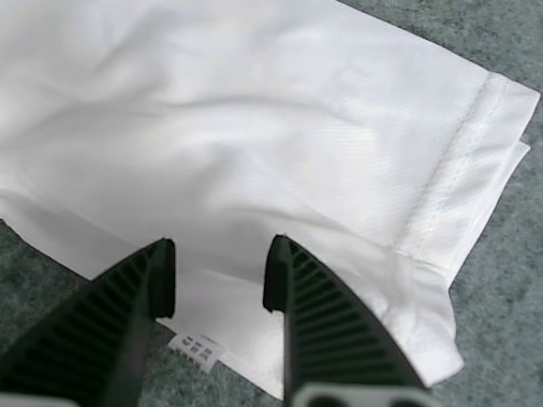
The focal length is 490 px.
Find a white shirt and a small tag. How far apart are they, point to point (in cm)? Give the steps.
White shirt: at (206, 100), depth ≈ 19.1 cm
Small tag: at (196, 345), depth ≈ 15.7 cm
Difference in the image plane ≈ 8.3 cm
Depth difference = 19.1 - 15.7 = 3.4 cm
Distance = sqrt(difference in the image plane^2 + depth difference^2) = sqrt(8.3^2 + 3.4^2) = 9.0 cm
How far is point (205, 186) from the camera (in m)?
0.175
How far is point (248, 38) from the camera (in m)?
0.204
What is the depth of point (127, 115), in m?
0.182
